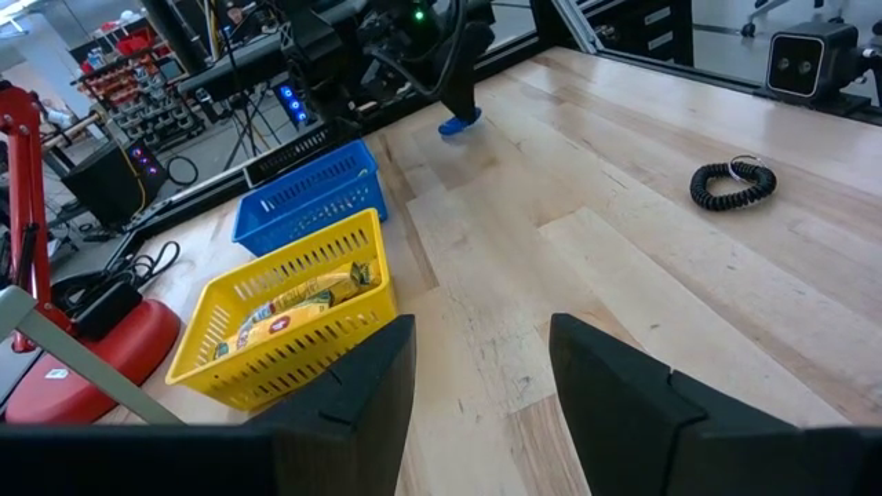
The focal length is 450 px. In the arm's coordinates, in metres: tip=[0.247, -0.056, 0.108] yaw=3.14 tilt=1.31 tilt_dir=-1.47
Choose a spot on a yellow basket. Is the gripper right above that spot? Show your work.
Yellow basket: pixel (265, 371)
Going straight down, the gripper lands: below the image
Offset right in the image ≈ -0.172 m
Offset up in the image ≈ 0.110 m
Image right, in the arm's axes = (cos(yaw), sin(yaw)) = (cos(3.14), sin(3.14)) = (-1.000, 0.002)
Image up, in the arm's axes = (-sin(yaw), cos(yaw)) = (-0.002, -1.000)
Move = offset right * image right + offset up * image up = -0.172 * (-1.000, 0.002) + 0.110 * (-0.002, -1.000) = (0.172, -0.110) m
Target = tip + move = (0.247, -0.056) + (0.172, -0.110) = (0.419, -0.166) m
Length of the move = sqrt(0.172^2 + (-0.110)^2) = 0.204 m
Lined up (within 0.02 m)? 0.204 >= 0.02, so no
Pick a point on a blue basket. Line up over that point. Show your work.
Blue basket: pixel (290, 218)
Going straight down, the gripper lands: below the image
Offset right in the image ≈ -0.193 m
Offset up in the image ≈ 0.278 m
Image right, in the arm's axes = (cos(yaw), sin(yaw)) = (cos(3.14), sin(3.14)) = (-1.000, 0.002)
Image up, in the arm's axes = (-sin(yaw), cos(yaw)) = (-0.002, -1.000)
Move = offset right * image right + offset up * image up = -0.193 * (-1.000, 0.002) + 0.278 * (-0.002, -1.000) = (0.192, -0.278) m
Target = tip + move = (0.247, -0.056) + (0.192, -0.278) = (0.439, -0.334) m
Length of the move = sqrt(0.192^2 + (-0.278)^2) = 0.338 m
Lined up before the move (within 0.02 m)? 0.338 >= 0.02, so no
